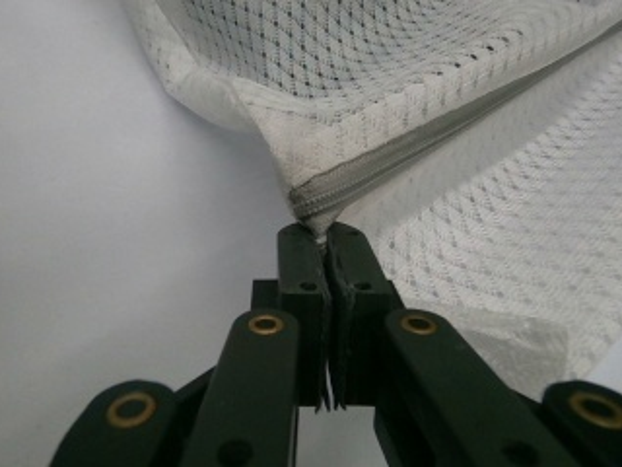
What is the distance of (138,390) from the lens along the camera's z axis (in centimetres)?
5.9

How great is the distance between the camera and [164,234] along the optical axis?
5.61 inches

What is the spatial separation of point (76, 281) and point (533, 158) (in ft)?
0.605

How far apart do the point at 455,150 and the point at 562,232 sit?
0.175ft

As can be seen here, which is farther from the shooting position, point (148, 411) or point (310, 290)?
point (310, 290)

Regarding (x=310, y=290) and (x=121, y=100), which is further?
(x=121, y=100)

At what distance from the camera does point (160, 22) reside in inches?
7.31

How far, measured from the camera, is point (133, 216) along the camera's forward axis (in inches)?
5.69

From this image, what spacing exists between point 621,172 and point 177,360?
0.671ft

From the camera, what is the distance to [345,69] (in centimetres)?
19.3

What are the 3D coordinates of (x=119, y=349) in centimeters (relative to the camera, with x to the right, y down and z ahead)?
(-5.5, 3.3, 11.6)

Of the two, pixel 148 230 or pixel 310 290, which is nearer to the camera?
pixel 310 290

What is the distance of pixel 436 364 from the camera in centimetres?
6.3

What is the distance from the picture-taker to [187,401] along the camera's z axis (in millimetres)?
63

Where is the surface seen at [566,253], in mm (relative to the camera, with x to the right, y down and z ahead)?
(95, 8, 166)

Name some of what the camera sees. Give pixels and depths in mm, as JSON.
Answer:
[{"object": "zip", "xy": [348, 179], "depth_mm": 113}]

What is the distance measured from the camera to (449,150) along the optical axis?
0.163m

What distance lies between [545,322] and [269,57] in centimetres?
14.6
